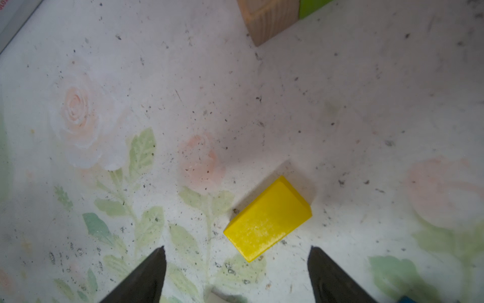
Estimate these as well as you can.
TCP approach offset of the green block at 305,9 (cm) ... 6.1
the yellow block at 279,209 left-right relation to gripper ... right
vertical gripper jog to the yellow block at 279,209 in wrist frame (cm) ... up by 0.8
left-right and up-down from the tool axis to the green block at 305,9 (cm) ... right by 4.0, up by 11.6
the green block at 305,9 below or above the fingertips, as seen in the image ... above
